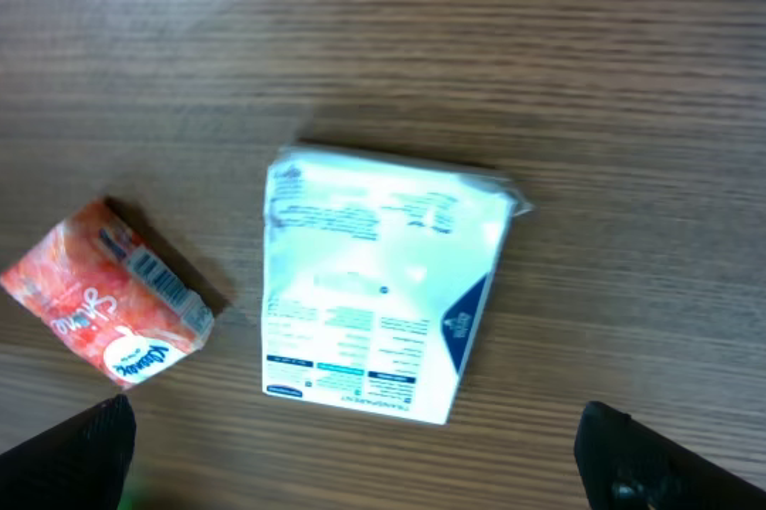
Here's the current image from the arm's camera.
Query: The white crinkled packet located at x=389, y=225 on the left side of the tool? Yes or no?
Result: No
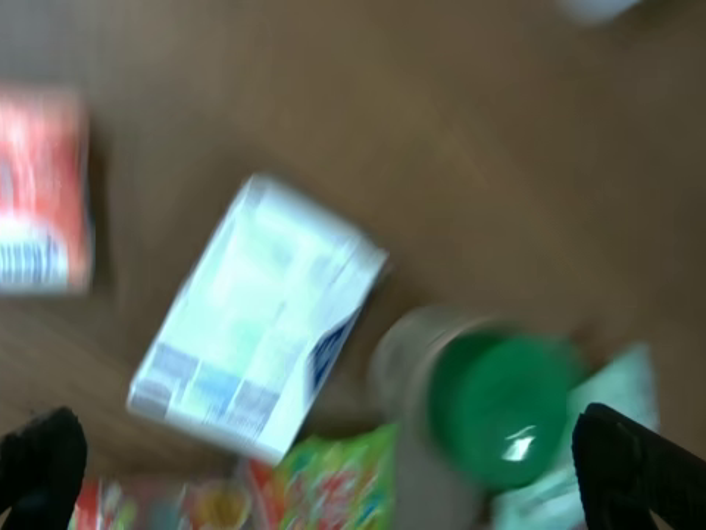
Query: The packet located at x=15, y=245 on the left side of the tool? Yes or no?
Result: Yes
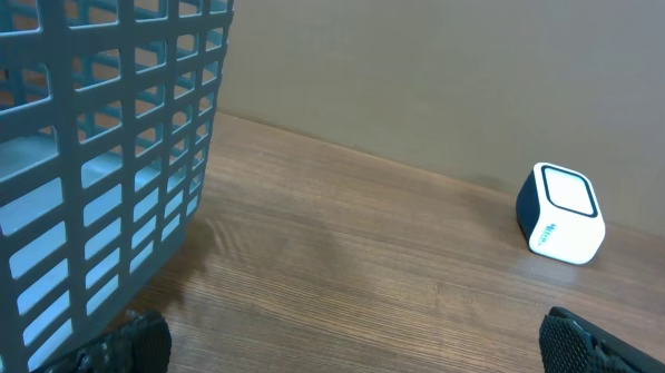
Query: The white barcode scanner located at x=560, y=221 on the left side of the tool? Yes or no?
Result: No
